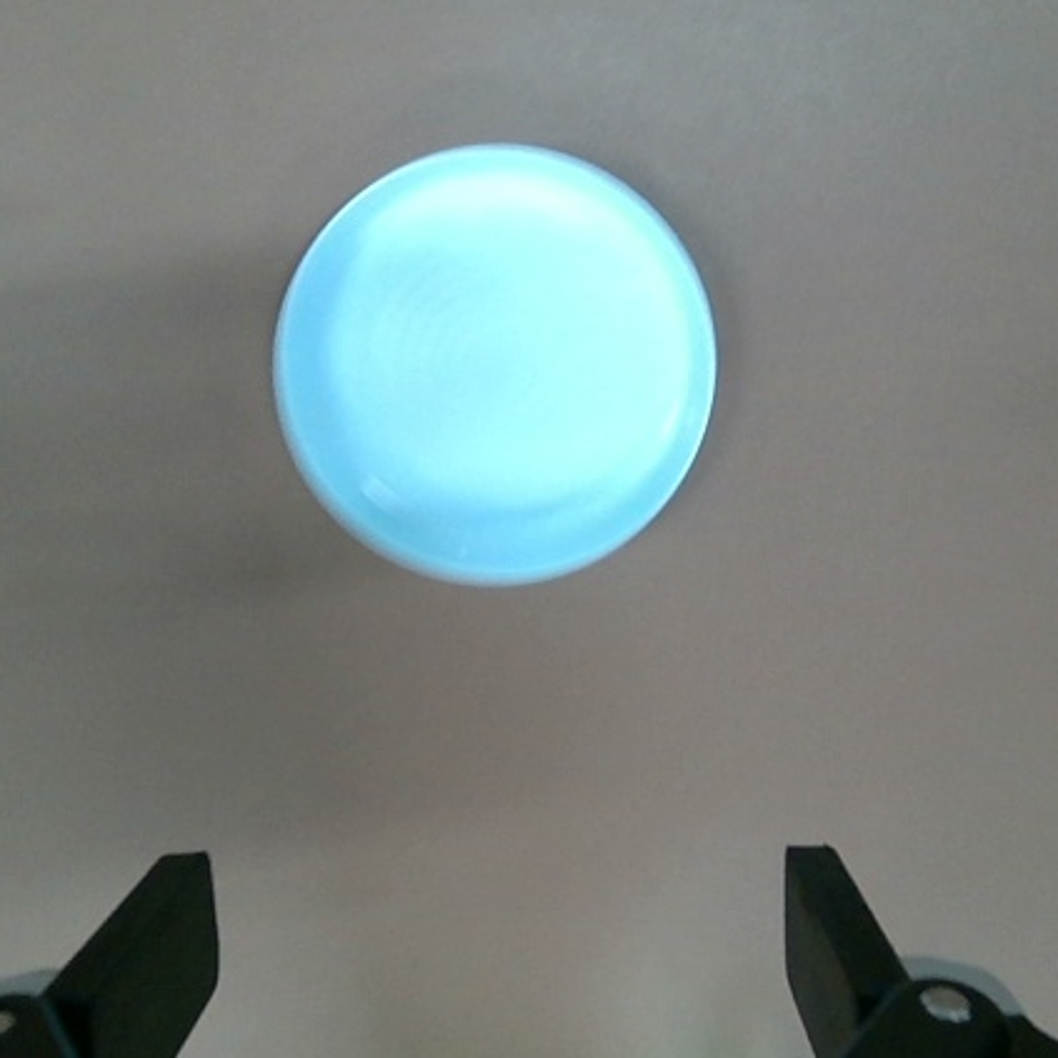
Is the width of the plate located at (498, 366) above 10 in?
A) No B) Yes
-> A) No
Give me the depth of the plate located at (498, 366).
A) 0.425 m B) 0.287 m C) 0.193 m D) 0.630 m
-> A) 0.425 m
